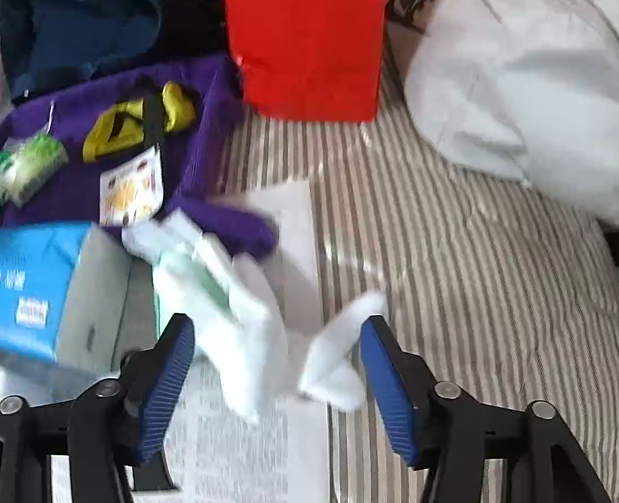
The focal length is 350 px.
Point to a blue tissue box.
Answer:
[18,283]

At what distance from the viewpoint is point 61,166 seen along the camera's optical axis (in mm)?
277

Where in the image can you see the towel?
(203, 115)

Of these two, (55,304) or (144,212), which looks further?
(144,212)

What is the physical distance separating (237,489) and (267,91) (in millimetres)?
276

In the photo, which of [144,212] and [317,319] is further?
[144,212]

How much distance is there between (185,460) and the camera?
0.522 feet

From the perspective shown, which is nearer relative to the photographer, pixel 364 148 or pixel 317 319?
pixel 317 319

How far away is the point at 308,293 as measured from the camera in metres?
0.206

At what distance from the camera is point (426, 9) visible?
226 mm

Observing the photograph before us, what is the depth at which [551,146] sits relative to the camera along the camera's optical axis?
6.55 inches

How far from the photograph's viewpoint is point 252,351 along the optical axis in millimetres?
151

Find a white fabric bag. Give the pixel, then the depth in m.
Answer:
(547, 86), 0.151 m

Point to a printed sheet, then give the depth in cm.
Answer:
(243, 480), 15.3 cm

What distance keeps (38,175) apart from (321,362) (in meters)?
0.308

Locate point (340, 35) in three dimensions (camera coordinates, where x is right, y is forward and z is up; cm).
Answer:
(2.5, 20.8, 15.0)

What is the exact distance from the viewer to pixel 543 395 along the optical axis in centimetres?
16.4

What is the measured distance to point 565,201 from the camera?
18.7 centimetres

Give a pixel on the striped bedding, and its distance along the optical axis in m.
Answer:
[485,300], 0.198 m

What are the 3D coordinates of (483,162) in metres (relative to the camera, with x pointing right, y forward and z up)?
(0.135, 0.236, 0.065)

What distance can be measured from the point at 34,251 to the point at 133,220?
0.080 metres

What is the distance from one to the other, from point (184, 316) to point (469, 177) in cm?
23.3
